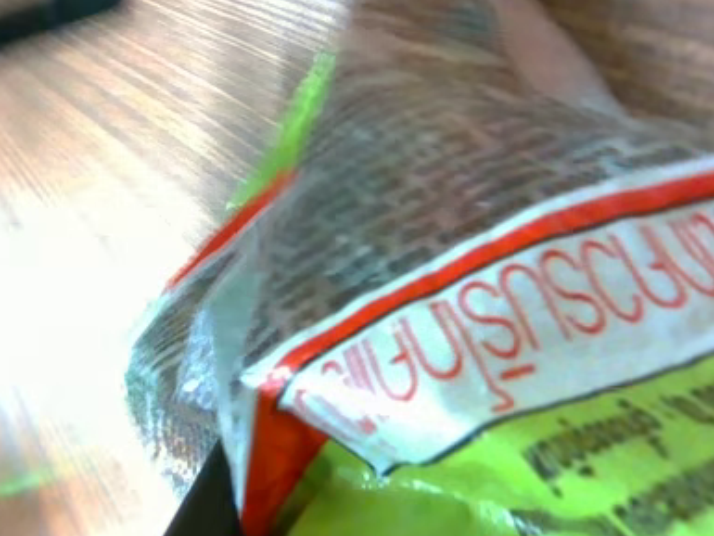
- Please compute the straight-line distance between the point at (210, 195) and the packet at (520, 282).
- My estimate is 0.114 meters.
- Depth estimate for the packet at (520, 282), please.
- Depth: 0.075 meters.
- From where the camera stands, is the point at (210, 195) or the point at (570, 390) closer?
- That would be the point at (570, 390).
